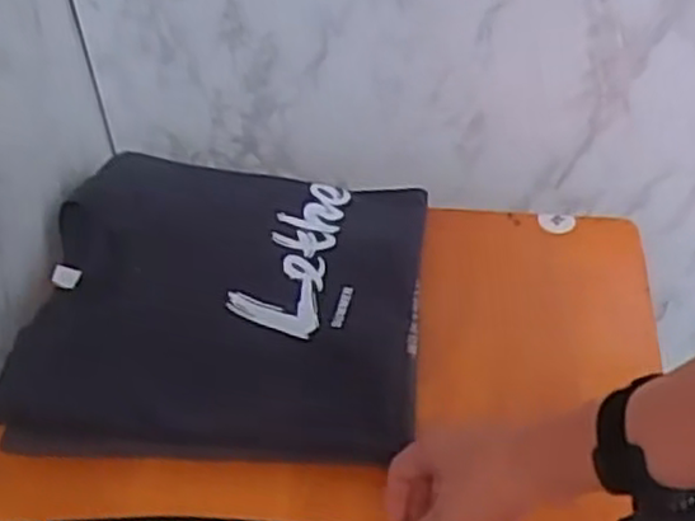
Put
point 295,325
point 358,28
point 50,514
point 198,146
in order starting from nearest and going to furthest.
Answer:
point 50,514, point 295,325, point 358,28, point 198,146

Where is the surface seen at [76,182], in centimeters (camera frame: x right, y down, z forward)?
(-26.8, -7.7, 90.2)

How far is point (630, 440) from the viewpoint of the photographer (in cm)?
51.8

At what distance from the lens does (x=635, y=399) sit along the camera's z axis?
53.0 cm

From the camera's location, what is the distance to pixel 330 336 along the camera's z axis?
2.570 ft

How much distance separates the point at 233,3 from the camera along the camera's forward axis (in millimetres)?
866

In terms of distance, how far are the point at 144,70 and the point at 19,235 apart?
217 mm

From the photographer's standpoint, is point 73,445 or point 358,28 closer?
point 73,445

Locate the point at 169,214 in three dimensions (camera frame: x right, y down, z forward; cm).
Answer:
(-17.2, -4.5, 87.6)

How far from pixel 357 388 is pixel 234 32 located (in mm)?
374

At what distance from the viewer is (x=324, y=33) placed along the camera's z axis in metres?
0.88

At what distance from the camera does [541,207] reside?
1.02 meters

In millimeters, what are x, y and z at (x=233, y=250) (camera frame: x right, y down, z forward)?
(-108, -9, 857)

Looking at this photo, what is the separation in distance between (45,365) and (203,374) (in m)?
0.13

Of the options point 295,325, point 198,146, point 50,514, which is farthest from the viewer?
point 198,146

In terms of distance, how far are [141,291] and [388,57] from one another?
0.33m

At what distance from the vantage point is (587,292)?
0.89 meters

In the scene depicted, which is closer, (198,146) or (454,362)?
(454,362)

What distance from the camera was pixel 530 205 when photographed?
1.02 metres

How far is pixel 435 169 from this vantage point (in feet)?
3.25

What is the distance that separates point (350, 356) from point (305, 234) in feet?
0.47

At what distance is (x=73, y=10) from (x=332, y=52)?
0.816ft
